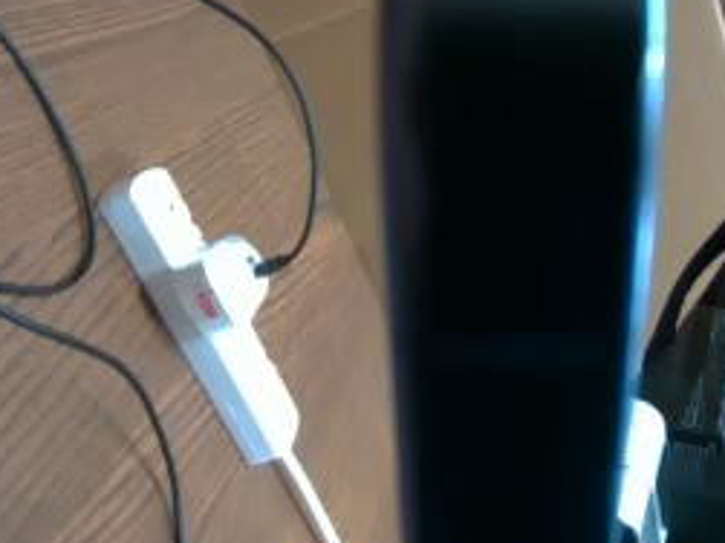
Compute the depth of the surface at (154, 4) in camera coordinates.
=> 0.775 meters
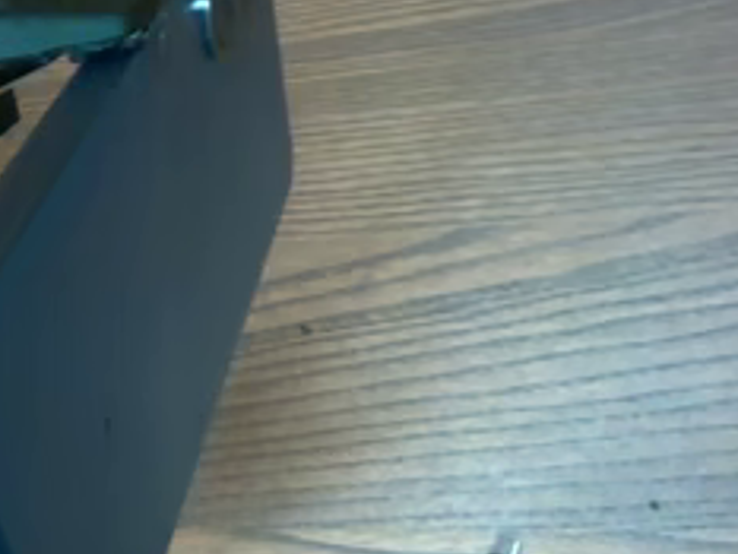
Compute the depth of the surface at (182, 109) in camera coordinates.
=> 0.169 meters
